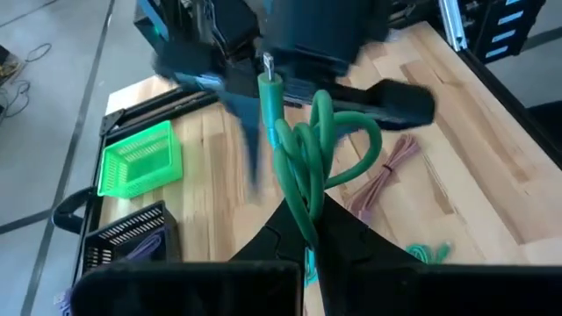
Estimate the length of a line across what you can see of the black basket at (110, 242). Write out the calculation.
Real size: about 15.8 cm
Edges: (84, 242), (177, 230)
Size in the image = sqrt((177 - 84)^2 + (242 - 230)^2) = 94 px
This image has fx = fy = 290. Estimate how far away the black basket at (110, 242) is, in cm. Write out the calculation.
Distance from the camera = focal length * real size / size in the image = 290 * 15.8 / 94 = 48.7 cm
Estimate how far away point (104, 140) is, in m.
0.64
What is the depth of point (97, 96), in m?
2.45
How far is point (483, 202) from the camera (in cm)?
36.6
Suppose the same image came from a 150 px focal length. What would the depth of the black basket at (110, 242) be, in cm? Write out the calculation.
Distance from the camera = focal length * real size / size in the image = 150 * 15.8 / 94 = 25.2 cm
